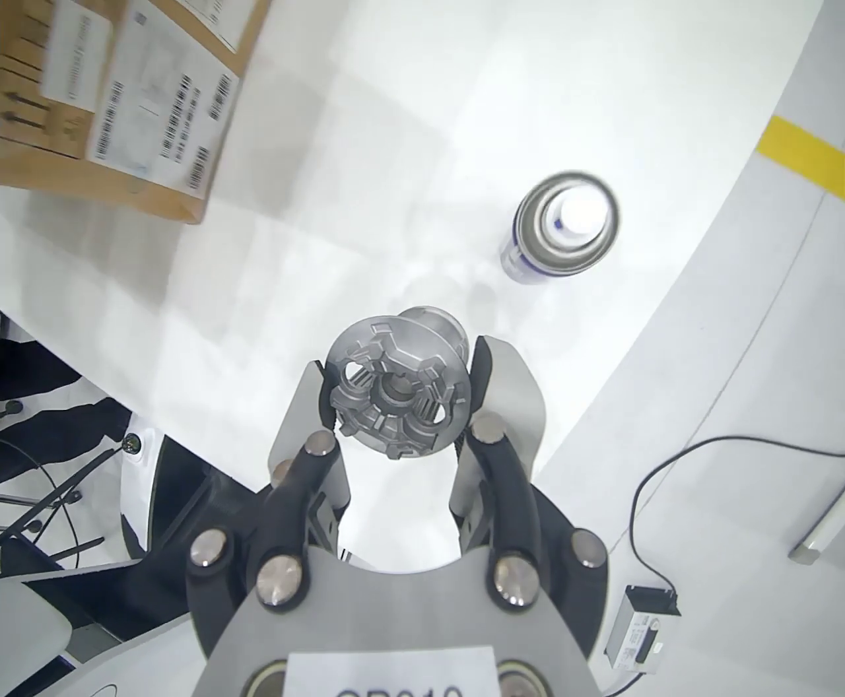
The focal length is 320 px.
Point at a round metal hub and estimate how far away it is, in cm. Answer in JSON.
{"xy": [400, 395], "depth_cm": 11.8}
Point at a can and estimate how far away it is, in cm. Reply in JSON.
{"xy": [564, 231], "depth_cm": 12.5}
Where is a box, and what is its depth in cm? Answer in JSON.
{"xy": [119, 98], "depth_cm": 16.6}
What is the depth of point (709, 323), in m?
0.69
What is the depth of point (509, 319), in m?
0.24
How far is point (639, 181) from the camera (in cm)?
20.6
